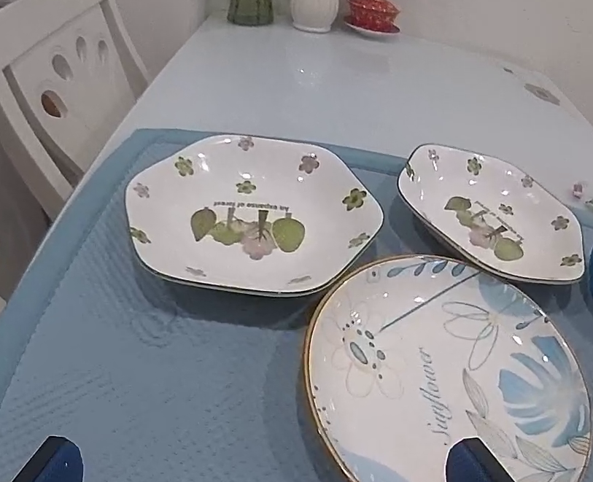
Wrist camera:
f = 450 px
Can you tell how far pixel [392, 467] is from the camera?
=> Around 21.8 centimeters.
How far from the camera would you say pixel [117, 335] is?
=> 26.7 centimeters.
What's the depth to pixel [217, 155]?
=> 38.9 centimeters.
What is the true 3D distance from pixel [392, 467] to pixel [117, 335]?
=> Close to 18.7 centimeters.
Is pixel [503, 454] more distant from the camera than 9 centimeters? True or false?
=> True.
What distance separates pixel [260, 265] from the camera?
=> Roughly 31.7 centimeters.
